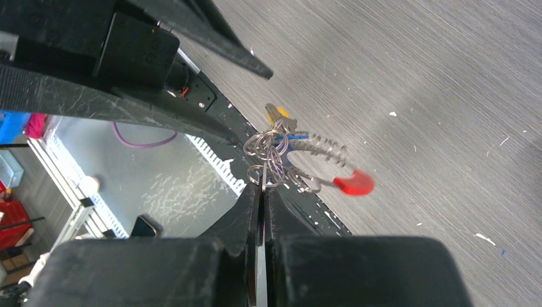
depth to the surface at (203, 74) (centimeters): 58
measured depth of the surface at (406, 225) (centimeters): 46
range the surface at (502, 227) to the surface at (202, 114) (centimeters): 47
the surface at (434, 207) or the surface at (202, 114) in front: surface at (202, 114)
